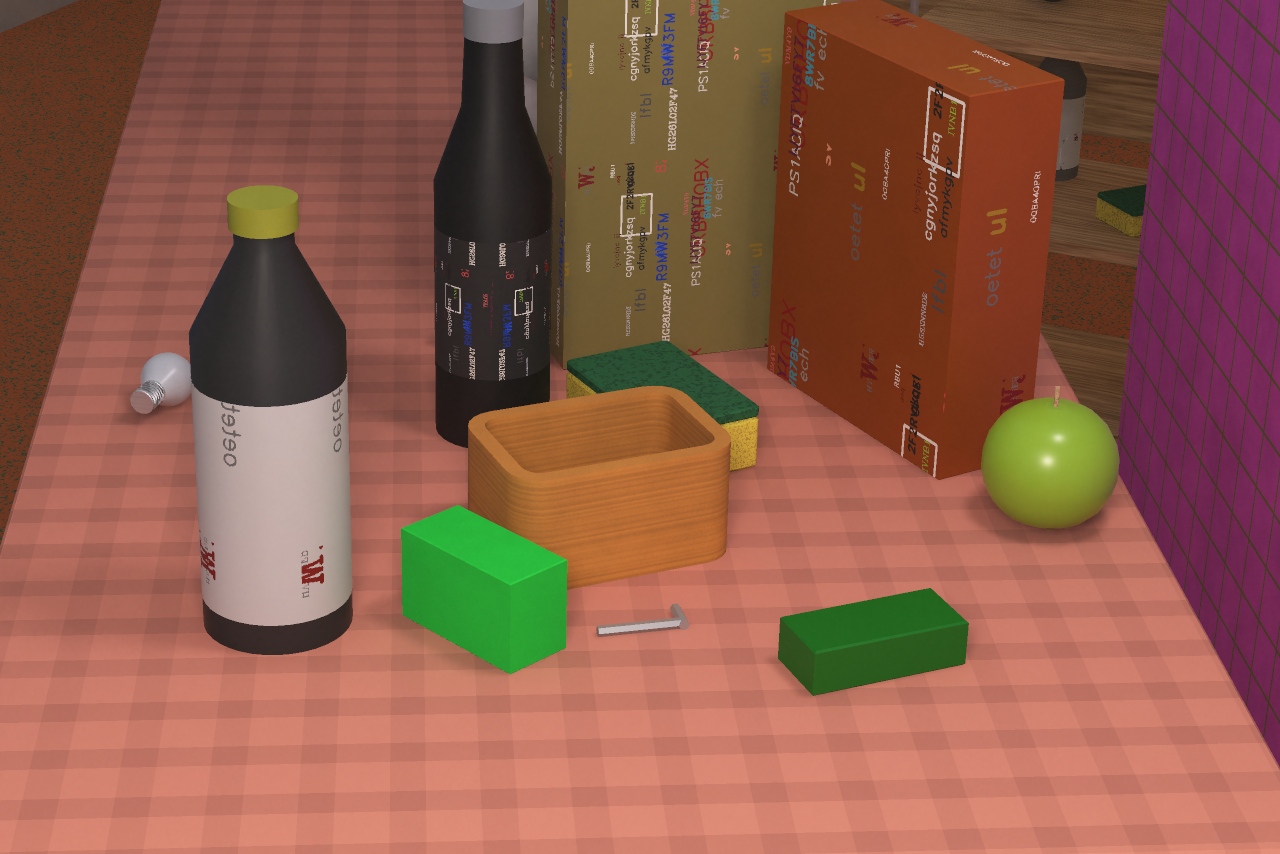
> What's the distance to pixel 893,674 from the camera position, in m?
1.17 metres.
> In the actual world, the bulb at 162,383 is how far from the block at 484,588, in m?
0.31 metres.
> The bulb at 162,383 is how far from the camera, in m?
1.39 metres.
> In this photo, does the block at 484,588 lie less than 0.66 metres from the point the shot was taken from? Write 1 for yes and 0 for no.
0
> Depth to the bottle at 271,440, please. In m, please.
1.13 metres.
> how far pixel 977,330 from the bottle at 271,440
In m, please.
0.38 metres.
> What's the distance from my viewpoint to pixel 766,190, in m?
1.46 metres.
